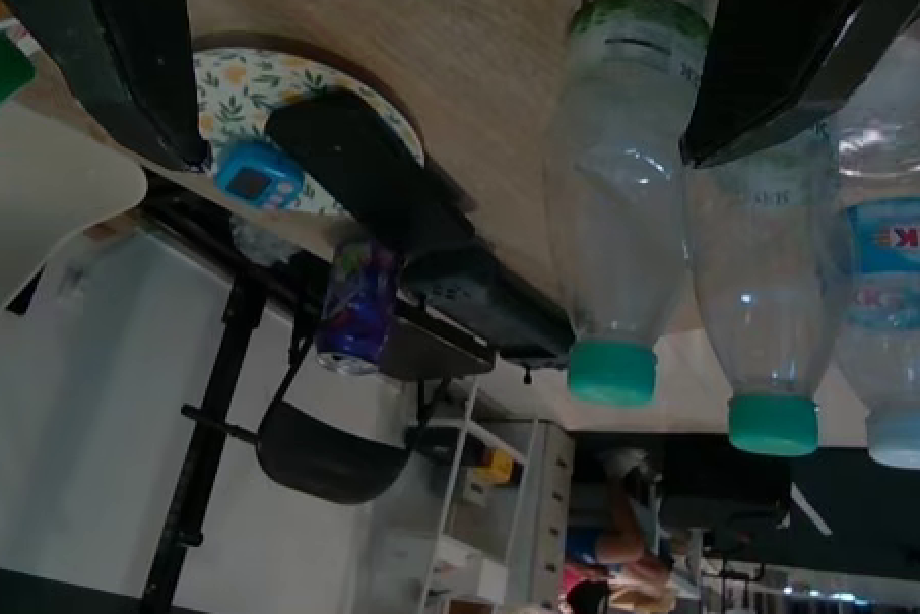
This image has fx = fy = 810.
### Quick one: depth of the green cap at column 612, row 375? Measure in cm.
28 cm.

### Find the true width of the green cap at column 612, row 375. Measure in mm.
29 mm.

